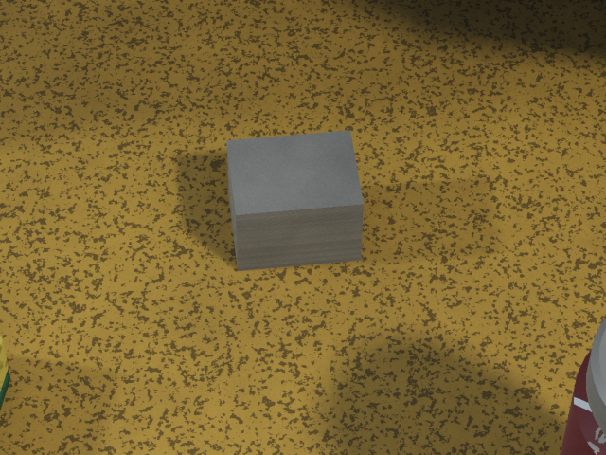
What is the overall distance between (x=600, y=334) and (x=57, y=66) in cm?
30.5

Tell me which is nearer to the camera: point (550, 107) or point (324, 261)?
point (324, 261)

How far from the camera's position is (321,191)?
66.1cm

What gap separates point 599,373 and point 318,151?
19.5 cm

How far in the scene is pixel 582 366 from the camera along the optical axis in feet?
1.736

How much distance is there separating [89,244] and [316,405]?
0.108 meters

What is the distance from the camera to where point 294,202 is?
2.159ft

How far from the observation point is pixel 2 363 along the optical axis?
634mm

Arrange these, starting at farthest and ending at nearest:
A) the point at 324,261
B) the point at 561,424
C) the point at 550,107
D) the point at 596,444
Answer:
the point at 550,107 > the point at 324,261 > the point at 561,424 > the point at 596,444

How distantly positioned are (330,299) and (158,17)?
15.7 cm

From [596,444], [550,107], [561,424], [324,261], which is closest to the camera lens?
[596,444]

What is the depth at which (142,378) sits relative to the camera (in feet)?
2.132

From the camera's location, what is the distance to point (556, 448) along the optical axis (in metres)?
0.633

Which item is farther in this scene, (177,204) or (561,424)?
(177,204)

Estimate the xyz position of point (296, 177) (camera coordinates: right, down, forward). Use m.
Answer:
(-0.002, -0.018, 0.665)

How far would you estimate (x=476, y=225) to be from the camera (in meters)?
0.693

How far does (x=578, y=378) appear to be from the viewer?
20.74 inches

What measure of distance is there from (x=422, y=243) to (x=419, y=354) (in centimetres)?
4.9

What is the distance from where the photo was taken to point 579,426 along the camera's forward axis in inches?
20.37

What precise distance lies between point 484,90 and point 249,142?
0.111 meters

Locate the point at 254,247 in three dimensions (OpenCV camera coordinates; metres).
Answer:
(-0.017, 0.007, 0.670)

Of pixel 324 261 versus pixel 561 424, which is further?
pixel 324 261

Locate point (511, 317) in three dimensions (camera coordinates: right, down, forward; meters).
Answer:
(0.074, 0.032, 0.667)
